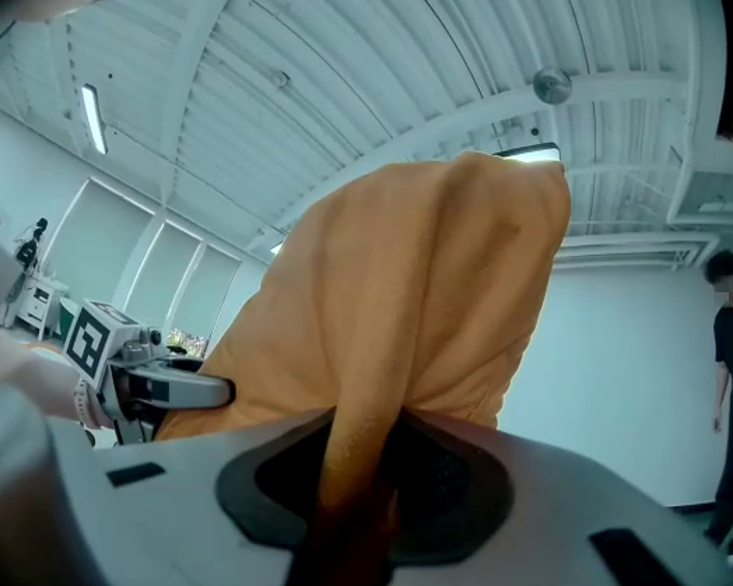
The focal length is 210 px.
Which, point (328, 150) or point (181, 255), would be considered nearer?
point (328, 150)

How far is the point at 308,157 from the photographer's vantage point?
182.8 cm

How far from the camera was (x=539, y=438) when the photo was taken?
1.244 m

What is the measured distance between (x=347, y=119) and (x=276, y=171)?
41.47 inches

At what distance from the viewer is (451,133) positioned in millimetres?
1143

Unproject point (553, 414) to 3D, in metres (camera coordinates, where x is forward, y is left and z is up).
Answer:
(1.261, -1.577, -1.009)

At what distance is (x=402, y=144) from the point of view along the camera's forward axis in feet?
4.601

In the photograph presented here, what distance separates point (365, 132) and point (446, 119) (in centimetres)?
64.5

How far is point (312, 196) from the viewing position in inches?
85.65

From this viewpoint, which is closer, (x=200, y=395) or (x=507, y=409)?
(x=200, y=395)

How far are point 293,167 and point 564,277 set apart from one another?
9.807 ft

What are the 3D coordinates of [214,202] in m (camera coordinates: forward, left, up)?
(2.772, 2.347, 1.432)

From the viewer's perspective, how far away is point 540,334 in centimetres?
163.1

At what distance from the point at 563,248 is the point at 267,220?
3.645 meters

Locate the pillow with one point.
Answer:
(414, 293)

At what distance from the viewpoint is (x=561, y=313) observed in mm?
1564

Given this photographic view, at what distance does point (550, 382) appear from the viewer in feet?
4.582

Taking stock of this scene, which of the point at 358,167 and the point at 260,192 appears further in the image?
the point at 260,192
